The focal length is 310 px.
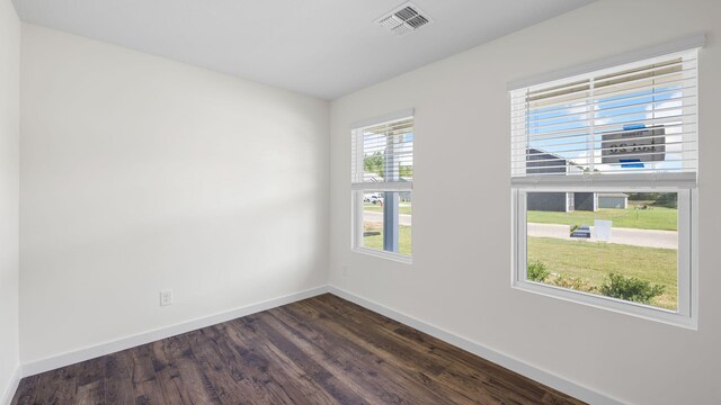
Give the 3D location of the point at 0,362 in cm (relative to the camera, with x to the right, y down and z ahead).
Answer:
(-205, 92, 178)

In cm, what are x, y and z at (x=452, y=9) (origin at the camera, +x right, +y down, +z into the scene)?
(59, -124, 200)

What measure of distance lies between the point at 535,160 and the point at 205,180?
2.82 meters

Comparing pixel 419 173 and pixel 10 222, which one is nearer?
pixel 10 222

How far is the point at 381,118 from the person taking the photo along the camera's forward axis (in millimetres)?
3279

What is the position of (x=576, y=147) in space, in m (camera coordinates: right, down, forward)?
(1.41, -0.36, 2.04)

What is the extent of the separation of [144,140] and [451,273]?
9.30 feet

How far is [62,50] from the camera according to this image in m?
2.28

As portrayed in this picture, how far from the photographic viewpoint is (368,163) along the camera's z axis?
3586mm

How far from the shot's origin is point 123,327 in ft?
8.36

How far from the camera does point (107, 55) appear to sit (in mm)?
2451

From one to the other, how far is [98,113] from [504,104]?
3.11 meters

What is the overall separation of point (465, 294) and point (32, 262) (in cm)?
320

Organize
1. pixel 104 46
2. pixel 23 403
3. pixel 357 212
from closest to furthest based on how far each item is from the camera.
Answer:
1. pixel 23 403
2. pixel 104 46
3. pixel 357 212

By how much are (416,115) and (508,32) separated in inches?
38.2

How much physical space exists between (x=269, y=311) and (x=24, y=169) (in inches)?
90.3

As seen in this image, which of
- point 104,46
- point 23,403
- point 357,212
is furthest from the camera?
point 357,212

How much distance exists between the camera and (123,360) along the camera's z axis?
7.84ft

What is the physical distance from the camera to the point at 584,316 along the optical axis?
1957mm

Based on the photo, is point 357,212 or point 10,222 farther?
point 357,212

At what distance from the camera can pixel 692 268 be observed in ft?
5.42

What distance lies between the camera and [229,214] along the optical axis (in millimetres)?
3129
